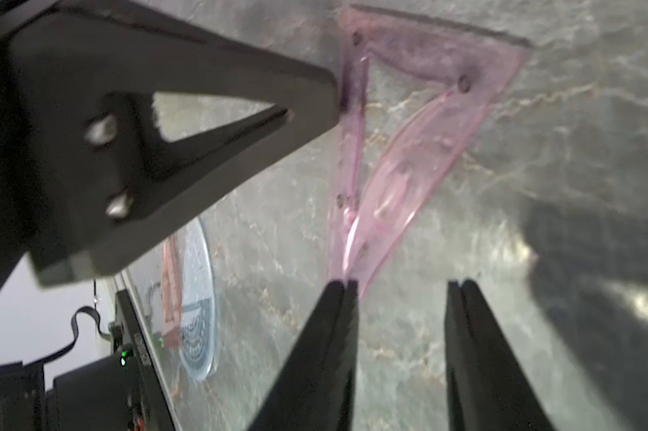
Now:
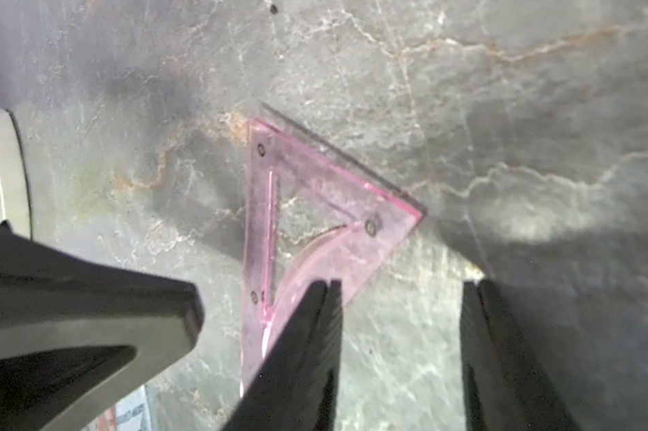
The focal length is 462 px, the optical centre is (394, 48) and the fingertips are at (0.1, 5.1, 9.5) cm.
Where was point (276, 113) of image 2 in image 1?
[396, 8]
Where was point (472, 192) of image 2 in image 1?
out of view
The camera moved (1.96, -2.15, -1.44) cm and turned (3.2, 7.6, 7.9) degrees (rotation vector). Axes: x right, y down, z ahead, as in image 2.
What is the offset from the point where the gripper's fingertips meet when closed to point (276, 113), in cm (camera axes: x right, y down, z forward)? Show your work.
Same point in image 1: (396, 8)
Lens distortion: small, but non-square pixels can throw off triangulation
Estimated depth: about 14.7 cm
Right of the camera: about -3.8 cm
Down from the camera: about 1.9 cm
From the fingertips = (right, down, depth) - fingertips = (-3.8, 1.9, 14.7) - (0.1, 5.1, 9.5) = (-3.9, -3.2, 5.2) cm
Between the fingers? no
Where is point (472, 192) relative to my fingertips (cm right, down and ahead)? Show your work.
Same point in image 1: out of view, so can't triangulate
Estimated depth: about 10.0 cm
Right of the camera: about 1.7 cm
Down from the camera: about 2.9 cm
From the fingertips = (right, down, depth) - fingertips = (1.7, 2.9, 10.0) - (0.1, 5.1, 9.5) = (1.6, -2.2, 0.5) cm
Between the fingers? maybe
